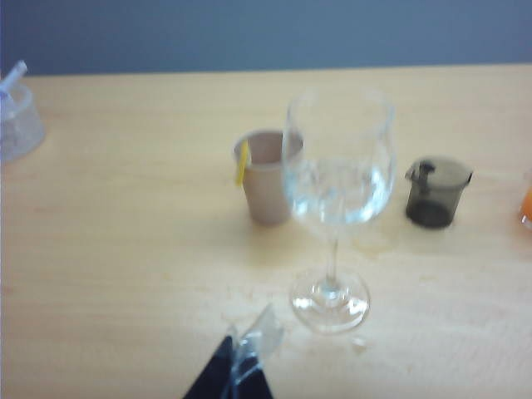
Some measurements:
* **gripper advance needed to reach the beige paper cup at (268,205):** 29.6 cm.
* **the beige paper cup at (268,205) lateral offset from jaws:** Right by 0.2 cm.
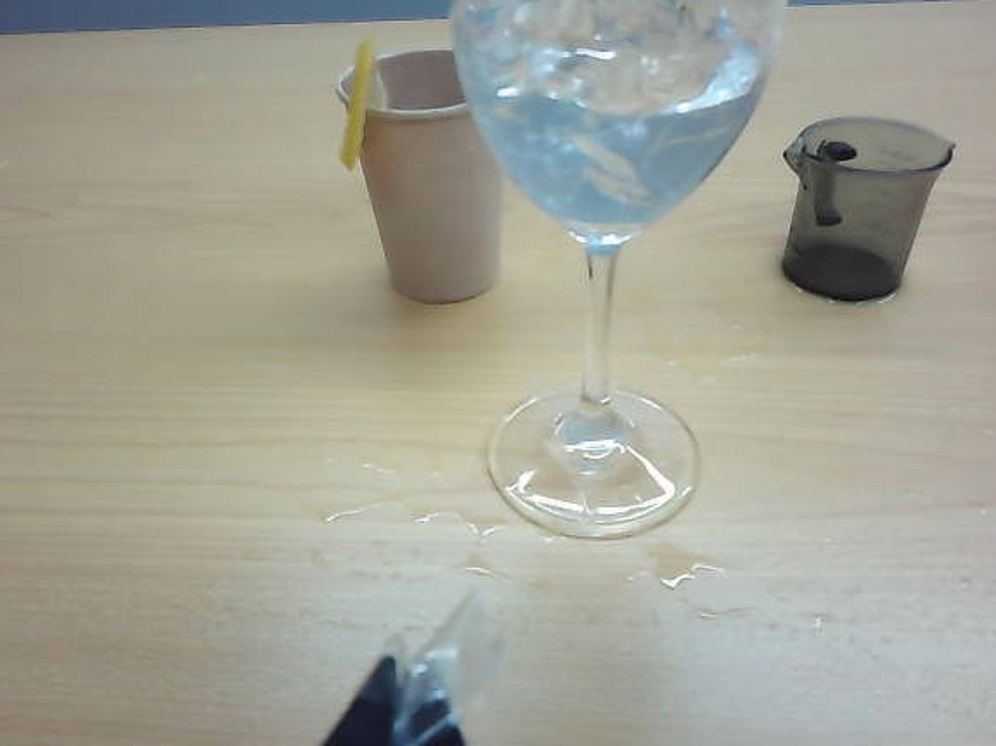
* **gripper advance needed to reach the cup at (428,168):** 24.8 cm.
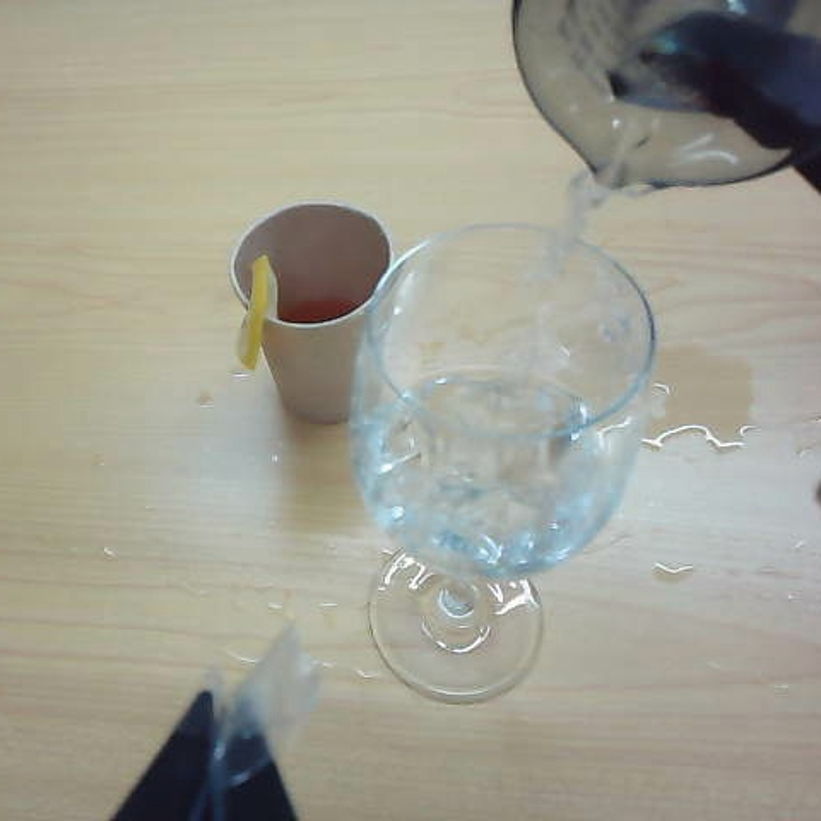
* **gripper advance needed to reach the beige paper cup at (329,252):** 30.5 cm.
